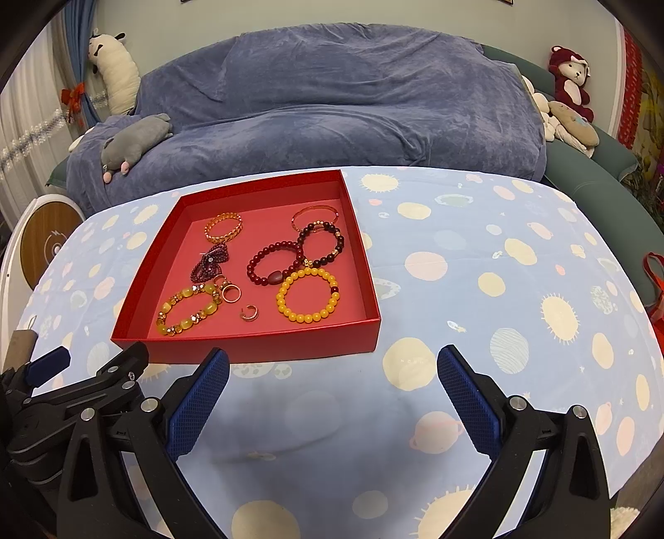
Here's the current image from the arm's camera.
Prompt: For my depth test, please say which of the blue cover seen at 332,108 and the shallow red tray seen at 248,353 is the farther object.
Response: blue cover

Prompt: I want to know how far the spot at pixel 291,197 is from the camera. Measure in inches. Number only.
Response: 13.8

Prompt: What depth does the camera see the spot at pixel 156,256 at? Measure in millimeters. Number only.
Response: 258

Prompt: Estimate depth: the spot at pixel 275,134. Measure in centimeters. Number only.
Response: 77.7

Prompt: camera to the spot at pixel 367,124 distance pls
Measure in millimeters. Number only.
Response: 773

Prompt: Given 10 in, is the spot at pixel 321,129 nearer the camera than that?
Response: no

